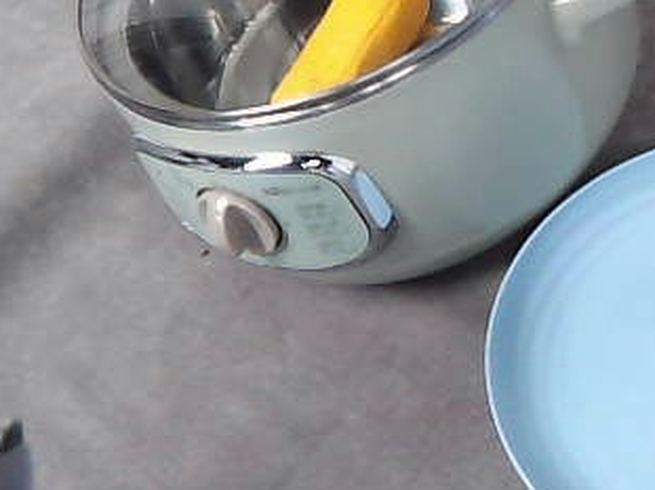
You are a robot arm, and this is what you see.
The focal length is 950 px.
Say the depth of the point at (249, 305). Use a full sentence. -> From where the picture was taken, the point at (249, 305) is about 485 millimeters away.
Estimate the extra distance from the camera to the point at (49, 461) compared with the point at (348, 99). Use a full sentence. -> The point at (49, 461) is more remote from the camera than the point at (348, 99) by 131 millimeters.
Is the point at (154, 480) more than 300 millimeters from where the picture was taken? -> yes
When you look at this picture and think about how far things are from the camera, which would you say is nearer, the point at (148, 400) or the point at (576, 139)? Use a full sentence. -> Of the point at (148, 400) and the point at (576, 139), the lower depth value goes to the point at (576, 139).
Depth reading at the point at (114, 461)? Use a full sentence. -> The estimated depth of the point at (114, 461) from the camera is 462 millimeters.
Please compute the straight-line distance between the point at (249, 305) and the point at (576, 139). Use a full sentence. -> Taking depth into account, the point at (249, 305) and the point at (576, 139) are 184 millimeters apart.
